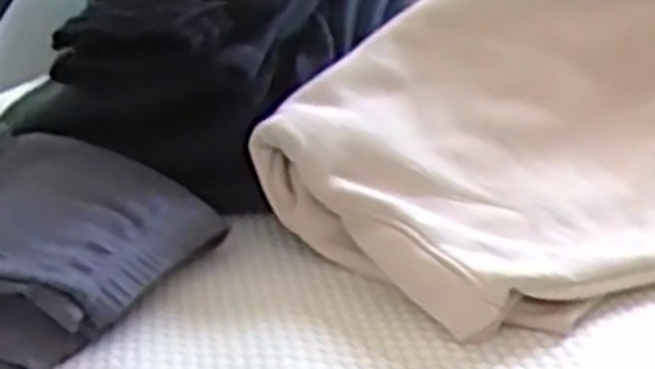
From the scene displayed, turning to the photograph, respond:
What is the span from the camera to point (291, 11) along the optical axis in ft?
2.739

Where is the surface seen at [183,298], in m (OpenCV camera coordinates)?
(-0.105, 0.083, 0.764)

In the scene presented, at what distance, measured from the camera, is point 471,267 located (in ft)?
2.268

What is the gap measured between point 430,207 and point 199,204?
0.595ft

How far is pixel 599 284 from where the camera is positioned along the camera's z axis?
0.714 meters

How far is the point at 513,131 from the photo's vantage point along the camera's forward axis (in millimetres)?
834

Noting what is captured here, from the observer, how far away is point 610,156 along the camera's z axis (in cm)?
83.3

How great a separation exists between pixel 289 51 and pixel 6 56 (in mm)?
1431

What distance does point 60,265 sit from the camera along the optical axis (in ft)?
2.303

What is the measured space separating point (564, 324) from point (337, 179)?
18.6 centimetres

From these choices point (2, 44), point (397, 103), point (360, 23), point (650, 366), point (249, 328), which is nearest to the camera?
point (650, 366)

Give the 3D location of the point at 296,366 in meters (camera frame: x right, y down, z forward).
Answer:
(-0.020, 0.117, 0.677)

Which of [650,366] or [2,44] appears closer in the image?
[650,366]

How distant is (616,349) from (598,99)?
26.8 cm

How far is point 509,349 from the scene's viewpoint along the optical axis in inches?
26.76

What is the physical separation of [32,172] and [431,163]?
1.017ft

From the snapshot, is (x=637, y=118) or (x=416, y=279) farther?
(x=637, y=118)

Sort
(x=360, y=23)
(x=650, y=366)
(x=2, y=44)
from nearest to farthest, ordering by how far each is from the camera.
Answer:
1. (x=650, y=366)
2. (x=360, y=23)
3. (x=2, y=44)

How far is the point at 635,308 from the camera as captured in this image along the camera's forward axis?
2.358ft

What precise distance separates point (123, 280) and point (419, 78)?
29.1cm

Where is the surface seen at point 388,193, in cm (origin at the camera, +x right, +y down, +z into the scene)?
(4.4, 0.6, 75.3)

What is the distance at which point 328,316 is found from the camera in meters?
0.732
